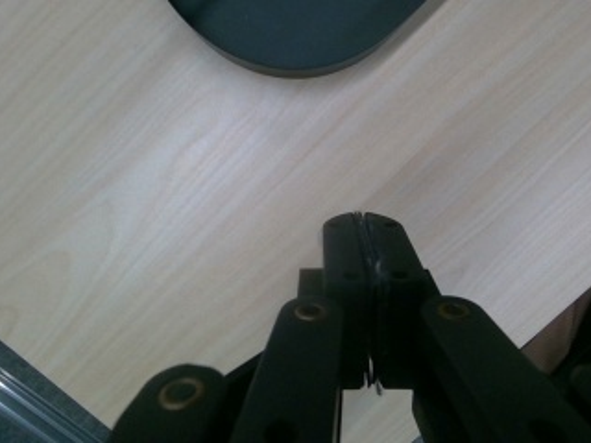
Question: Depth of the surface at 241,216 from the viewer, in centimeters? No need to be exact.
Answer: The surface at 241,216 sits 25 cm from the camera.

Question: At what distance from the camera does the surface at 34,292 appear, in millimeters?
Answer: The surface at 34,292 has a depth from the camera of 255 mm.

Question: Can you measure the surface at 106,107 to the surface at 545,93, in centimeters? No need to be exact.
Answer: The 3D distance between the surface at 106,107 and the surface at 545,93 comes to 26 cm.

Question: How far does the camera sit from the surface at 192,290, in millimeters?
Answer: The surface at 192,290 sits 254 mm from the camera.

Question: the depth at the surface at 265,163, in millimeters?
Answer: Relative to the camera, the surface at 265,163 sits at a depth of 241 mm.

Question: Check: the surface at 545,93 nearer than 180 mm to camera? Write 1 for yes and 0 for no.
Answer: 0

